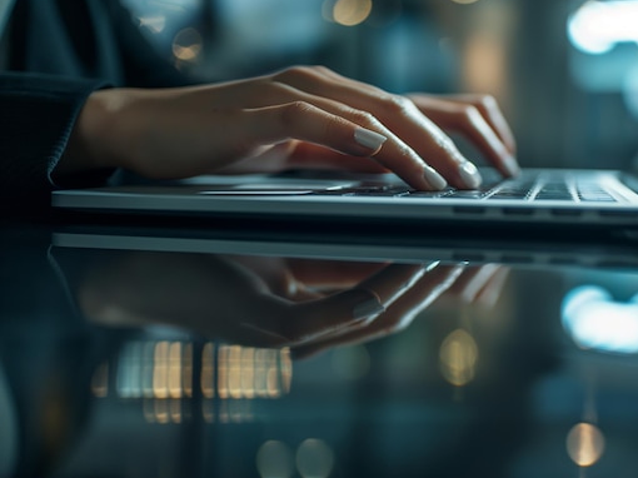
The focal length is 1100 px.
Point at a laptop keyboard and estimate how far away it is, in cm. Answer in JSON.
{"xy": [499, 192], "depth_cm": 37.8}
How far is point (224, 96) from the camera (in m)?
0.397
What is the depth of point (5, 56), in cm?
49.7
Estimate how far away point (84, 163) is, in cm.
40.4
